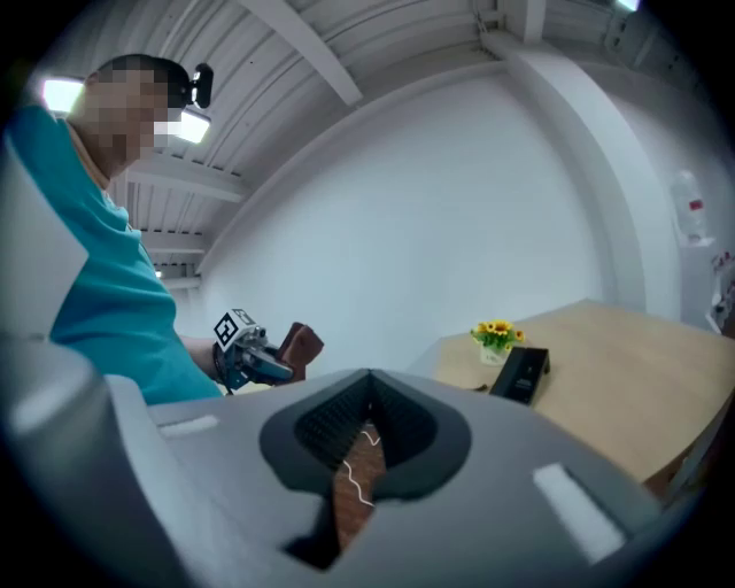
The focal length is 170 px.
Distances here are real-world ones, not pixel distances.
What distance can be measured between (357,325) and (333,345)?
1.014 ft

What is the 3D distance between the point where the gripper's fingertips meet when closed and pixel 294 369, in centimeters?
24.6

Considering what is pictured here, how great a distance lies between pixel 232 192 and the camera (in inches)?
58.77

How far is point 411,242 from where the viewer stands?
1020 millimetres

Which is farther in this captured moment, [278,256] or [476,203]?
[278,256]

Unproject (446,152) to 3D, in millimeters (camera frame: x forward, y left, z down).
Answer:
(850, -476, -843)

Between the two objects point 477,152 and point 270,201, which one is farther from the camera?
point 270,201

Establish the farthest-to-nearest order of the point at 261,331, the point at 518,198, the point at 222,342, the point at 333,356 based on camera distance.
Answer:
1. the point at 333,356
2. the point at 518,198
3. the point at 261,331
4. the point at 222,342

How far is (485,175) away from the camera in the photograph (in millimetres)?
784

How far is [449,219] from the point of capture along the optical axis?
91.0 centimetres

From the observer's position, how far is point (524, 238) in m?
0.74

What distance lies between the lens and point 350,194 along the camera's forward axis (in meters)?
1.15

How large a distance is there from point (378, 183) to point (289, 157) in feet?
3.08

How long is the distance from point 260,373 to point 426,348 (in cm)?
99.4

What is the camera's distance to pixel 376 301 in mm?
1166

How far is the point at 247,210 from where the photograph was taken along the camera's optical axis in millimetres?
1712

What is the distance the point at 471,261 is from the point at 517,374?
0.69m

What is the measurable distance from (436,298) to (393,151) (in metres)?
1.01

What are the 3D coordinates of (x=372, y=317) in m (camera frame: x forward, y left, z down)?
(1.192, -0.028, 0.196)

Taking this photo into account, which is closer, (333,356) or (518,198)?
(518,198)

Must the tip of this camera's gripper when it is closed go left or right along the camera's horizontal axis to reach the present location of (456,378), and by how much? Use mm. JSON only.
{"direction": "right", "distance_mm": 332}

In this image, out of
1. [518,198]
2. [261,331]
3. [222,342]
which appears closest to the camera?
[222,342]

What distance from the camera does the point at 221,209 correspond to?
1911 mm

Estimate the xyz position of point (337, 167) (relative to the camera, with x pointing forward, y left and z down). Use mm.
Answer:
(1168, 243, -944)

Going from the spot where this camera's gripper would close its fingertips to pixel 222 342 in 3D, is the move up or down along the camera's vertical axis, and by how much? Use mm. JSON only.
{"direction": "down", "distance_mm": 51}

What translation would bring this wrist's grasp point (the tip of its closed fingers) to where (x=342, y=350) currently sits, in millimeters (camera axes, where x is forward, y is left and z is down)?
(1233, 200, 440)

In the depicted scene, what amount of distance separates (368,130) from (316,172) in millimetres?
532
